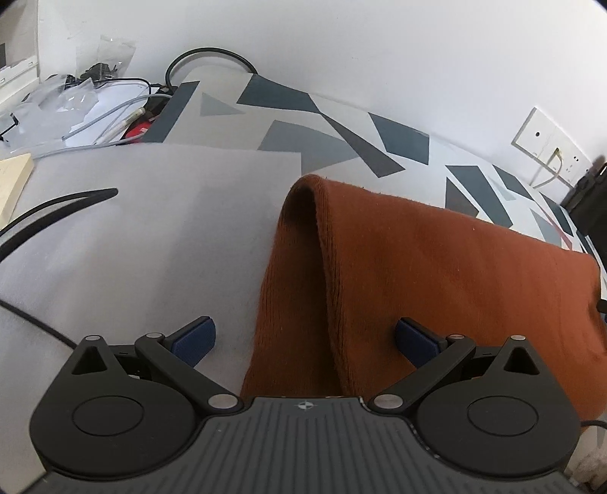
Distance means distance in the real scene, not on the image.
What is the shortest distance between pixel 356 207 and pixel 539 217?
0.435 m

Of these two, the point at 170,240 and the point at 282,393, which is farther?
the point at 170,240

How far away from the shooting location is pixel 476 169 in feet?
1.216

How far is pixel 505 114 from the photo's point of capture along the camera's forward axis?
1.131ft

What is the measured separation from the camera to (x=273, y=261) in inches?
6.35

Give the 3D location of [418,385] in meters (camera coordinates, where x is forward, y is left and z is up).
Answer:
(0.065, -0.031, -0.036)

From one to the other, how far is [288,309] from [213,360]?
48 mm

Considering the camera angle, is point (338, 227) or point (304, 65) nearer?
point (338, 227)

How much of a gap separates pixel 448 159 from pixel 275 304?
1.115 feet

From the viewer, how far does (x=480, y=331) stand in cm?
14.9

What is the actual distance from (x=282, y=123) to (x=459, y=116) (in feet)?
0.961

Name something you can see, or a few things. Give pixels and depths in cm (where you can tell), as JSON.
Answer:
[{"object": "rust-orange knit cloth", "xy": [436, 266], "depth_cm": 16.1}, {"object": "bare grey mat", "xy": [152, 236], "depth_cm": 16.7}, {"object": "black cable", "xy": [63, 211]}]

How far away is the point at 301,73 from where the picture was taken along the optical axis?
33.8cm

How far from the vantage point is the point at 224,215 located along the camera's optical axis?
19.2cm

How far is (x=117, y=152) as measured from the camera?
8.25 inches

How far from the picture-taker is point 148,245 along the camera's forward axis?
0.162m

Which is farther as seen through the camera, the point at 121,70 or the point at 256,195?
the point at 121,70

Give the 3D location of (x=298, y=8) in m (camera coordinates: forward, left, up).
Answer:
(0.263, 0.006, 0.311)
